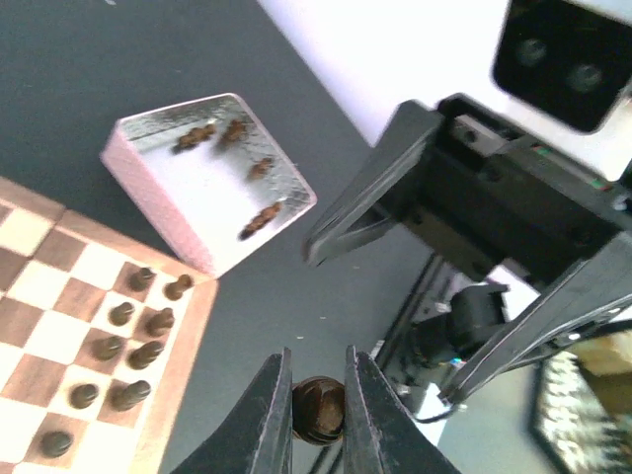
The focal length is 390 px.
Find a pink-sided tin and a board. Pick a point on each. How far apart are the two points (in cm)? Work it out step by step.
Pink-sided tin: at (196, 193), depth ≈ 43.3 cm
Board: at (69, 267), depth ≈ 29.8 cm
Gap across the image ≈ 9.3 cm
Depth gap = 43.3 − 29.8 = 13.5 cm
Total distance = √(gap across the image² + depth gap²) = √(9.3² + 13.5²) = 16.4 cm
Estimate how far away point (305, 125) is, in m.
0.628
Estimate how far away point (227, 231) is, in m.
0.437
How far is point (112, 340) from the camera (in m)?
0.272
